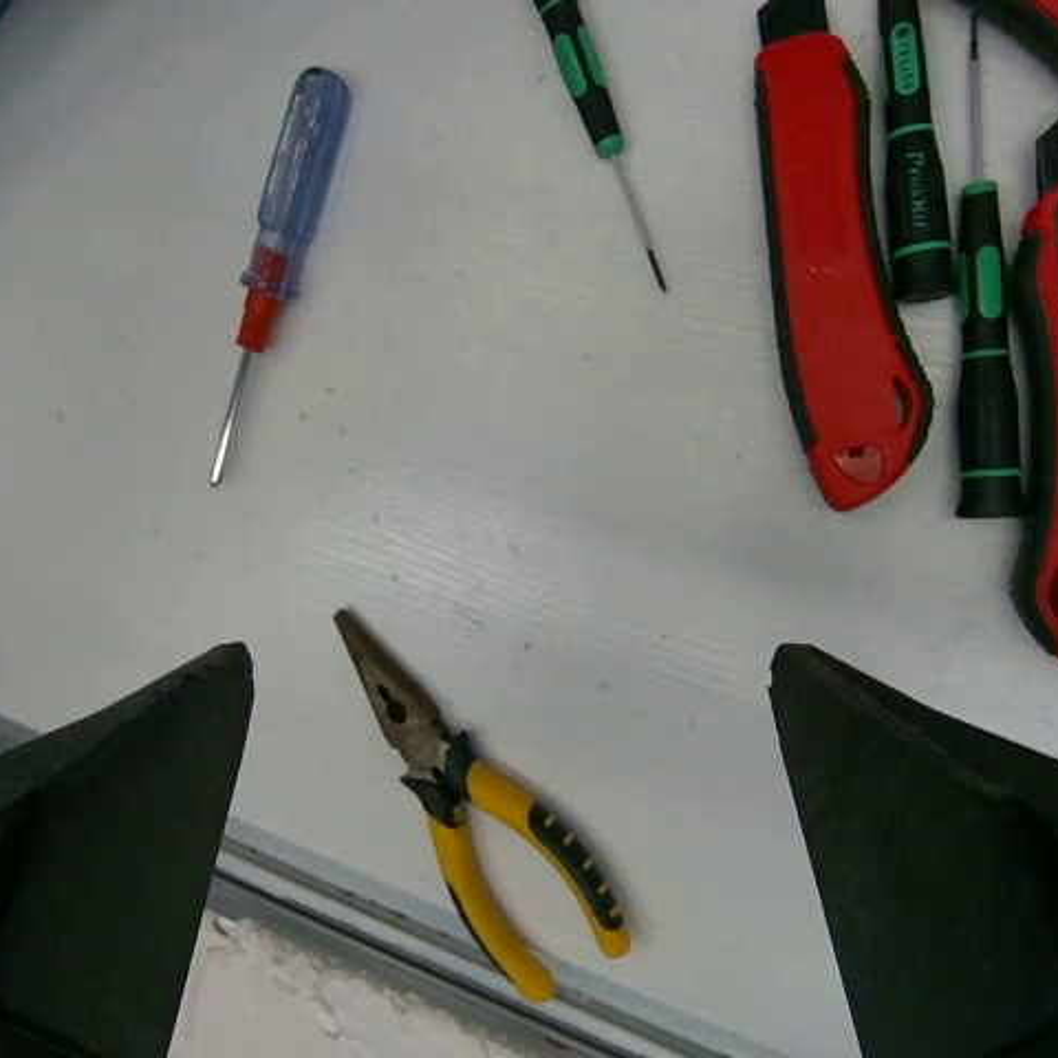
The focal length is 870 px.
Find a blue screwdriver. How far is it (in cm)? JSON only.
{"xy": [314, 131], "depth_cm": 30.8}
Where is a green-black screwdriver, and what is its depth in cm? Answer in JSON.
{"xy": [567, 31], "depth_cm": 27.7}
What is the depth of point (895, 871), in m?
0.10
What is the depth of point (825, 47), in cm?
25.2
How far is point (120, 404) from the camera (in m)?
0.36
